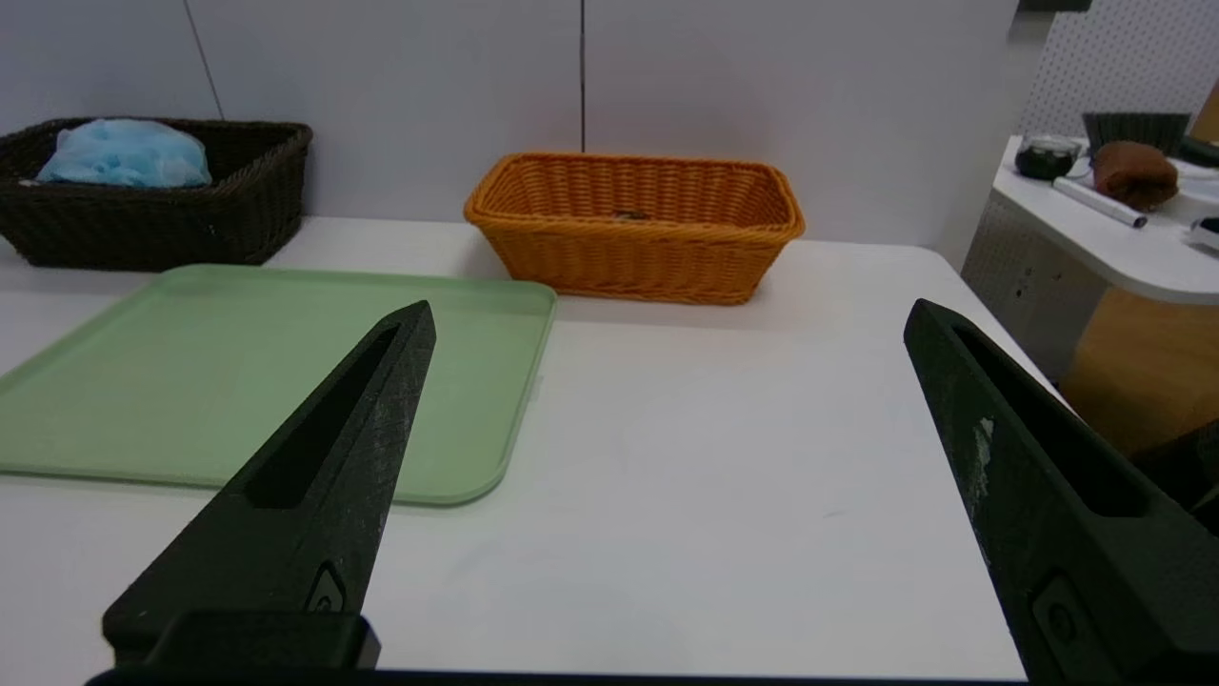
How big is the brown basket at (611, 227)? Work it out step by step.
Actual span: about 27.0 cm
Edges: (466, 217), (796, 237)
Span in pixels = sqrt((796 - 466)^2 + (237 - 217)^2) = 331 px
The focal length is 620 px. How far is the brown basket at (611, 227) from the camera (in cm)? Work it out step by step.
Distance from the camera = focal length * actual span / span in pixels = 620 * 27.0 / 331 = 50.6 cm
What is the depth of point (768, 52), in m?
0.60
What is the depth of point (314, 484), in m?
0.07
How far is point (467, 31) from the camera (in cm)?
60.9
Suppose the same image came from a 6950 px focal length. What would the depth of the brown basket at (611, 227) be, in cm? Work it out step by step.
Distance from the camera = focal length * actual span / span in pixels = 6950 * 27.0 / 331 = 566.9 cm
